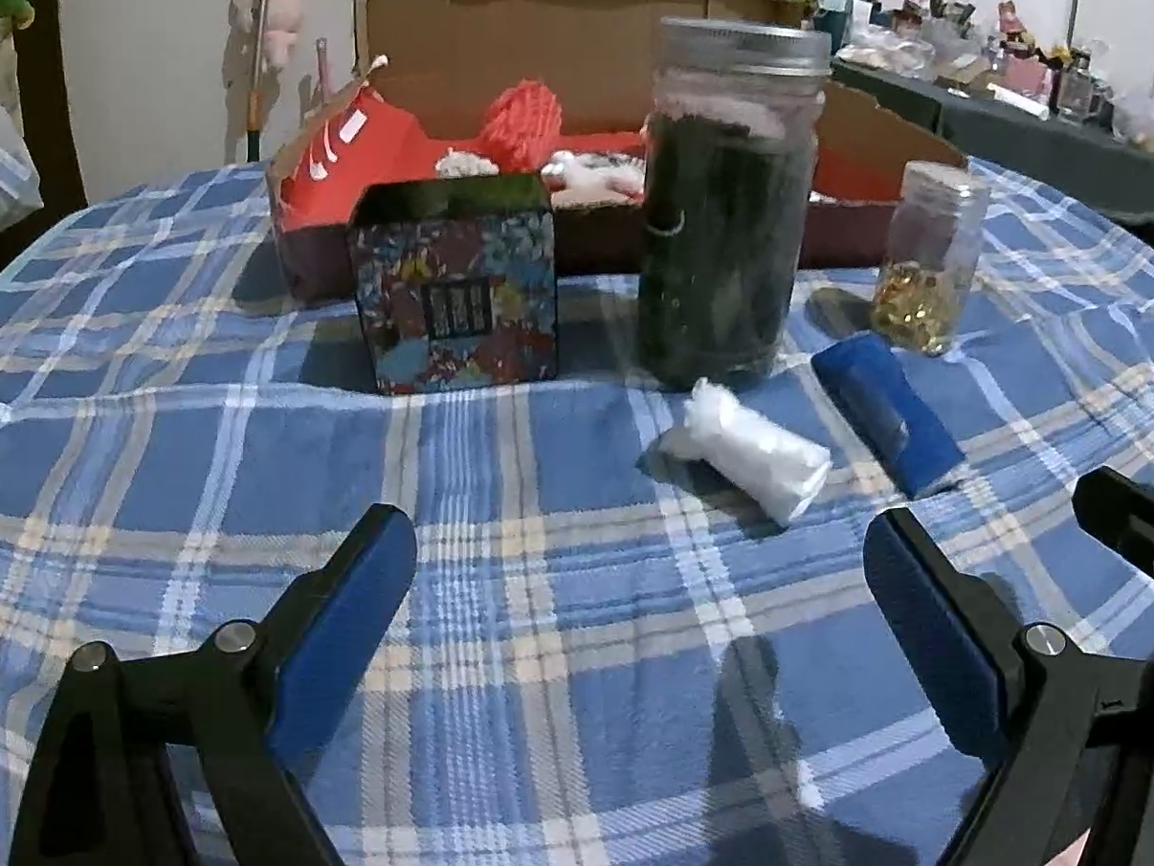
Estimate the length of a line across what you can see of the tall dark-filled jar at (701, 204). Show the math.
Real size ≈ 5.3 cm
Edges: (644, 197), (805, 218)
Apparent size = √((805 - 644)² + (218 - 197)²) = 162 px
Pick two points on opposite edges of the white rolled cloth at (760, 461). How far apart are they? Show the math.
Real size ≈ 4.6 cm
Edges: (681, 412), (817, 496)
Apparent size = √((817 - 681)² + (496 - 412)²) = 160 px
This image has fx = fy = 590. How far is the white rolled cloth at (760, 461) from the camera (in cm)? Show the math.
Distance from the camera = focal length × real size / apparent size = 590 × 4.6 / 160 = 17.0 cm
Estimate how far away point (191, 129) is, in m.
1.045
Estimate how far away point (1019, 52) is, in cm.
126.5
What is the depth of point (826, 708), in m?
0.115
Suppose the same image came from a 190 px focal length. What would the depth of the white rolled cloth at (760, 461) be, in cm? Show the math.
Distance from the camera = focal length × real size / apparent size = 190 × 4.6 / 160 = 5.5 cm
